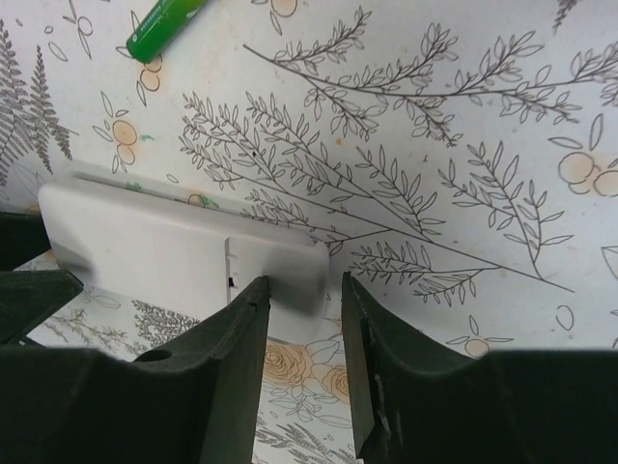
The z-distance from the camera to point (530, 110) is 11 cm.
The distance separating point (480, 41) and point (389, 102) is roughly 3 cm.
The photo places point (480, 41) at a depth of 10 cm.
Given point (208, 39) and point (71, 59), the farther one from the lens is point (71, 59).
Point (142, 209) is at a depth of 16 cm.
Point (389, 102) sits 12 cm from the camera.
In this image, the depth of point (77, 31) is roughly 15 cm.
